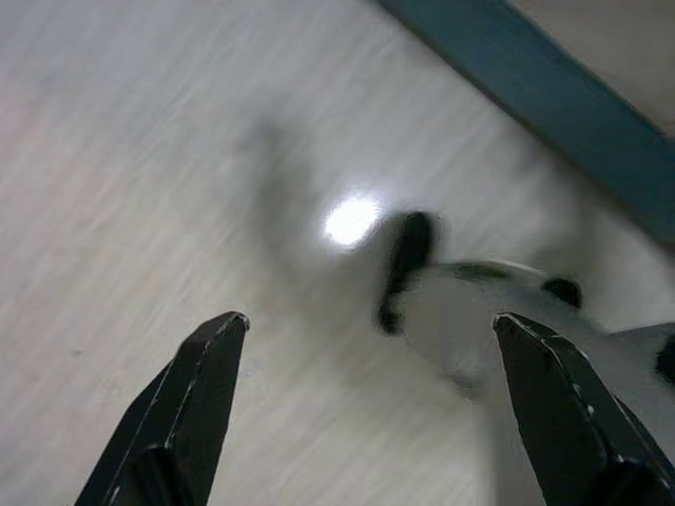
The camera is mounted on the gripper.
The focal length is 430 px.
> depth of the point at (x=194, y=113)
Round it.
23 inches.
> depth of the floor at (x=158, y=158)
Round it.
23 inches.
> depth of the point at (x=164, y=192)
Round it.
23 inches.
